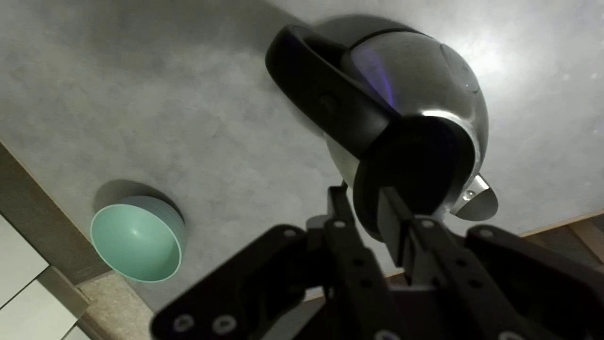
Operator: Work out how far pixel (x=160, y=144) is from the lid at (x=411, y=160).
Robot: 411 mm
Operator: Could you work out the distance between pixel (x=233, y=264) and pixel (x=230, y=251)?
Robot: 523 mm
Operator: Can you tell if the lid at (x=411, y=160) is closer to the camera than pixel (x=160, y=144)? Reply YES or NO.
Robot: YES
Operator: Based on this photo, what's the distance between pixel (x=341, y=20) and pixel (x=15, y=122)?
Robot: 523 mm
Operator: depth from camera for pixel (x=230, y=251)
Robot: 603 mm
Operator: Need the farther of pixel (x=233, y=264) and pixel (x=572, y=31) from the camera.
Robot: pixel (x=572, y=31)
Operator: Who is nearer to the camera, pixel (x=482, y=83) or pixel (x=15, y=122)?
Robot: pixel (x=482, y=83)
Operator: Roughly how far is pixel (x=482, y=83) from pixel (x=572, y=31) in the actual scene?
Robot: 102 mm
